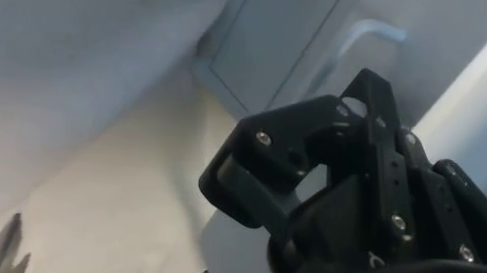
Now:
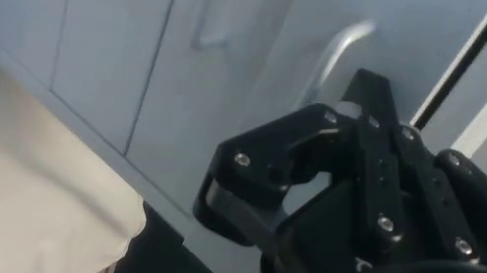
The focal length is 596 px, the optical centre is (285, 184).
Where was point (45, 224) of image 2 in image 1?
[158, 239]
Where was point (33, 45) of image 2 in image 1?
[252, 86]
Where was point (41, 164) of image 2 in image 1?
[181, 185]
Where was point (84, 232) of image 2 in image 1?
[178, 254]
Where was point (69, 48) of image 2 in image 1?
[287, 92]
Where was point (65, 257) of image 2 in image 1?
out of view
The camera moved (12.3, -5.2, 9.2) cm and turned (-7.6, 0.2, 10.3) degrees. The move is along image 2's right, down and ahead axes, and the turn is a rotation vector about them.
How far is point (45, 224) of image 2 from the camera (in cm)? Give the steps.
Same point in image 1: (158, 239)
Lens distortion: small
Without the rotation = (158, 239) rotated by (7.6, -0.2, -10.3) degrees = (161, 182)
Disparity in x = 161 - 45 = 116 px
Pixels from centre = 161 - 285 = -124 px
Depth = (focal length × move right - pixels from centre × move ahead) / disparity = (596 × 12.3 - (-124) × 9.2) / 116 = (7330.8 - (-1140.8)) / 116 = 8471.6 / 116 = 73.0 cm
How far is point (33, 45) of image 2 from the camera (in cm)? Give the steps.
Same point in image 1: (252, 86)
Lens distortion: small
Without the rotation = (252, 86) rotated by (7.6, -0.2, -10.3) degrees = (224, 11)
Disparity in x = 224 - 33 = 191 px
Pixels from centre = 224 - 285 = -61 px
Depth = (focal length × move right - pixels from centre × move ahead) / disparity = (596 × 12.3 - (-61) × 9.2) / 191 = (7330.8 - (-561.2)) / 191 = 7892 / 191 = 41.3 cm
